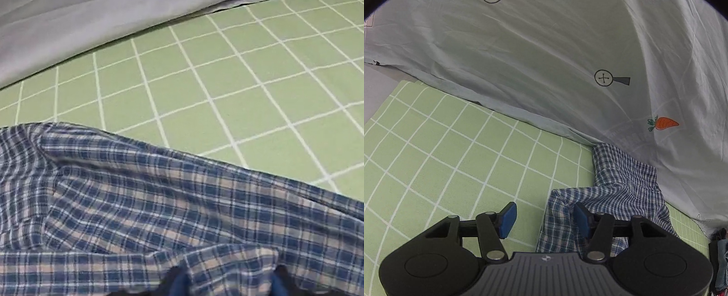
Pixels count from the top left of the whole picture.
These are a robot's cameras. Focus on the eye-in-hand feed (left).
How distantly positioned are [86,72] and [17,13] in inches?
4.21

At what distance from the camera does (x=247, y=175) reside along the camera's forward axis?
172mm

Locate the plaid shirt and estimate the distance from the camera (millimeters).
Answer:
(72, 215), 199 millimeters

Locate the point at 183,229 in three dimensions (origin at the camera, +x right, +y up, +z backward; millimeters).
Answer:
(0, -39, -178)

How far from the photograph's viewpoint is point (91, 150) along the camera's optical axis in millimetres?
214

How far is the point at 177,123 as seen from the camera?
0.250 m

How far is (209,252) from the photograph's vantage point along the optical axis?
0.149 m

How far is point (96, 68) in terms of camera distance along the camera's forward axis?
0.324 meters

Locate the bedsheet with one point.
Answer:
(324, 94)

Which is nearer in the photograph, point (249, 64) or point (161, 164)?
point (161, 164)

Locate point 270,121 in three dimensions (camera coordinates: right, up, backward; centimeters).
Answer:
(5.6, 1.8, -23.4)

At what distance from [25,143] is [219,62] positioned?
15.8 centimetres

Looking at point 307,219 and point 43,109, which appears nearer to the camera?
point 307,219

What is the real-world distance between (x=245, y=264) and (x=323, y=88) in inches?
6.12

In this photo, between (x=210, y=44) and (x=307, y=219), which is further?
(x=210, y=44)

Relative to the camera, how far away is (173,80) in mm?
285

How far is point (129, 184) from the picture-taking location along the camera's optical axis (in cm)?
20.2

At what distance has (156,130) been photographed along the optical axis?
0.249 m

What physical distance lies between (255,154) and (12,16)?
284mm
